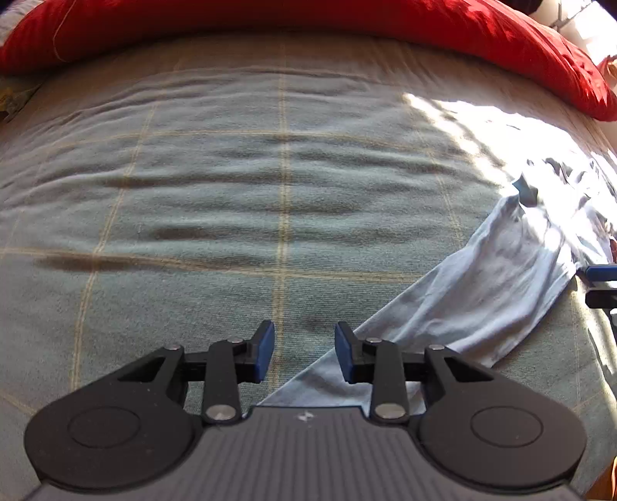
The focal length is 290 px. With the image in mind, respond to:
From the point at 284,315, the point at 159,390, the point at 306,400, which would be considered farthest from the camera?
the point at 284,315

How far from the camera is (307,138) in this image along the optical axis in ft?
0.897

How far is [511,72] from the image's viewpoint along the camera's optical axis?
43.2 centimetres

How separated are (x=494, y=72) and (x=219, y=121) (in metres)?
0.579

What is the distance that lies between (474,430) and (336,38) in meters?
0.542

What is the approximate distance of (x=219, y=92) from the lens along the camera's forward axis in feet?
0.984

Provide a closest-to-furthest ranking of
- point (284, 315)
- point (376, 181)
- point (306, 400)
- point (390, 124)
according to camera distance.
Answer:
point (306, 400)
point (284, 315)
point (376, 181)
point (390, 124)

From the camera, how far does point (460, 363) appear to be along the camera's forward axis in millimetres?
81

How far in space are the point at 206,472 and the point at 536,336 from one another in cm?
28.9

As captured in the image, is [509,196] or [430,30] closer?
[509,196]

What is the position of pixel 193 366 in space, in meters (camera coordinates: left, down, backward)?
(0.040, 0.038, -0.092)

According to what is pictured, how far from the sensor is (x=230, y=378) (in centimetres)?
7.6

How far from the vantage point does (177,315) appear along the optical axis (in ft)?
0.619

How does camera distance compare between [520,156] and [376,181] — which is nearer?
[376,181]

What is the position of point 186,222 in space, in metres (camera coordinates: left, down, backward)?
(0.097, -0.030, -0.221)

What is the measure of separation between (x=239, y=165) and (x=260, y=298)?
0.428 feet

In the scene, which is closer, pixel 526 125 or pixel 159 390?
pixel 159 390

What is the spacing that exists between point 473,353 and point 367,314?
0.316 feet

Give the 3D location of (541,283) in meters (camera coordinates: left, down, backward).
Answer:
(-0.241, 0.024, -0.219)

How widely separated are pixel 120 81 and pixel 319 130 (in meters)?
0.336

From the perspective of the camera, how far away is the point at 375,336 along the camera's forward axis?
195mm

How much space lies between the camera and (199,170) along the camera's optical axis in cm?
24.6

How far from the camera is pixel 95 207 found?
22.0cm
